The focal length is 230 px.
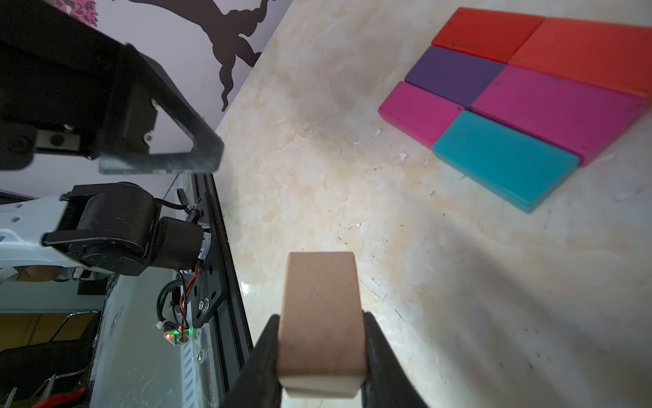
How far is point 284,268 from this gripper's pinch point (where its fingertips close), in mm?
138

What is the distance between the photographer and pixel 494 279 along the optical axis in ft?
0.40

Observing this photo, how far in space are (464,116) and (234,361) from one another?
284 millimetres

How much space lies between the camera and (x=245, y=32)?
488 mm

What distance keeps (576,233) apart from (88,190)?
400 millimetres

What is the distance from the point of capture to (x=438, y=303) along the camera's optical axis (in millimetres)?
135

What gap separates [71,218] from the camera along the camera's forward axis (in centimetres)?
23.2

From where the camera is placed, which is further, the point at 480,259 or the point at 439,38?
the point at 439,38

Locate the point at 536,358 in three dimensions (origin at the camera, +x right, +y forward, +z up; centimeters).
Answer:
(10.0, 10.4, -6.9)

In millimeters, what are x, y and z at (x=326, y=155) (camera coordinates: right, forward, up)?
(9, 239, 39)

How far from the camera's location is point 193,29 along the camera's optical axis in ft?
1.48

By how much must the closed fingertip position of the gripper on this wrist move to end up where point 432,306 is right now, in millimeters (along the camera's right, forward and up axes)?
(68, 41, -11)

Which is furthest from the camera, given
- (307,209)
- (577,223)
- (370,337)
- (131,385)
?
(131,385)

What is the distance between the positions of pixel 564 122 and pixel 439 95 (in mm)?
68

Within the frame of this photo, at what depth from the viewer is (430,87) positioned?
165 millimetres

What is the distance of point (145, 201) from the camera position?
10.63 inches

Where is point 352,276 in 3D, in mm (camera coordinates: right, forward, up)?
(14, 91, -30)

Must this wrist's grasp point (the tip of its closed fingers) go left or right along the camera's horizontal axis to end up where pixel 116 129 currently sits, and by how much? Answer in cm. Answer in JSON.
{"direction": "left", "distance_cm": 11.2}

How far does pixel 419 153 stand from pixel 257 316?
0.21m

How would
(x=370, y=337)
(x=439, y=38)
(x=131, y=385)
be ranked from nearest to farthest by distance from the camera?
(x=370, y=337) → (x=439, y=38) → (x=131, y=385)

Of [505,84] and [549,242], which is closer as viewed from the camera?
[549,242]

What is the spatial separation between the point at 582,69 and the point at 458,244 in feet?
0.33

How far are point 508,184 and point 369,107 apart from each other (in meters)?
0.14

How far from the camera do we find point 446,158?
144 mm

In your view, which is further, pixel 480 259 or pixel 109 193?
pixel 109 193

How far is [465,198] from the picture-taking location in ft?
0.47

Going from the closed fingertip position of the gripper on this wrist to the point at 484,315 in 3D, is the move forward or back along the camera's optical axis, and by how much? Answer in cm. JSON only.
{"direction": "forward", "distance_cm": 2.5}
